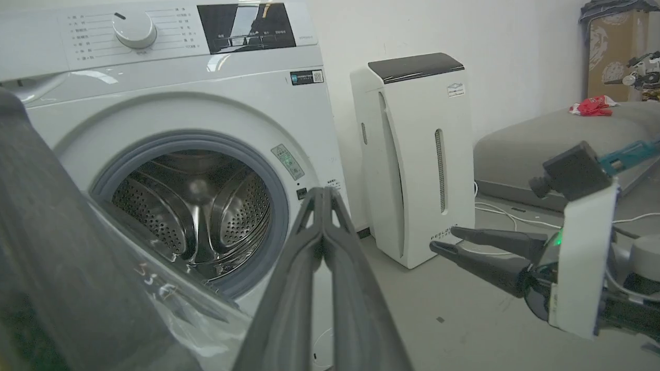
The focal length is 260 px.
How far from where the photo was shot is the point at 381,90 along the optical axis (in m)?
0.754

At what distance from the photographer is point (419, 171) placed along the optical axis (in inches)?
33.57

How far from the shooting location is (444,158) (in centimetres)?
89.1

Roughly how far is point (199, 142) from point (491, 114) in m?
1.562

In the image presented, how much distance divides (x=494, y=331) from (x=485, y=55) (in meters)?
1.311

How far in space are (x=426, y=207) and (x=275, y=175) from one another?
619 mm

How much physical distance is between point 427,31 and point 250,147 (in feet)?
3.563

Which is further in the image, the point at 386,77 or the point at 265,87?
the point at 386,77

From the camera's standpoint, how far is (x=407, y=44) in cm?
110.3

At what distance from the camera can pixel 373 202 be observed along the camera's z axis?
1021 mm

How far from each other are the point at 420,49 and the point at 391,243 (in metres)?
0.874

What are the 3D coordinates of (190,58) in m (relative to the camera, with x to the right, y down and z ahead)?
(-0.227, -0.207, 0.398)

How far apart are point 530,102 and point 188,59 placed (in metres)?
1.905

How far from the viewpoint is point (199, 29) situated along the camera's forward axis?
400 millimetres

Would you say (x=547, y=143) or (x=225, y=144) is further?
(x=547, y=143)

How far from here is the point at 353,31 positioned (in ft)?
3.249

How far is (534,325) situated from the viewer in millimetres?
660

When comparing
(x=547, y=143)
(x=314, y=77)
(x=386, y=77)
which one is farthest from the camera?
(x=547, y=143)

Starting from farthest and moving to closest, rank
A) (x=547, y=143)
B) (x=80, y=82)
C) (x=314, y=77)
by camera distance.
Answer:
(x=547, y=143) > (x=314, y=77) > (x=80, y=82)

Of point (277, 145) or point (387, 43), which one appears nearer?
point (277, 145)

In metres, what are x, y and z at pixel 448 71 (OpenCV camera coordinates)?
(0.386, -0.372, 0.814)

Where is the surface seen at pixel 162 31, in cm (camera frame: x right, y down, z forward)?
(-26.5, -24.4, 38.0)

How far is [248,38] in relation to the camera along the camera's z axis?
43.0 cm
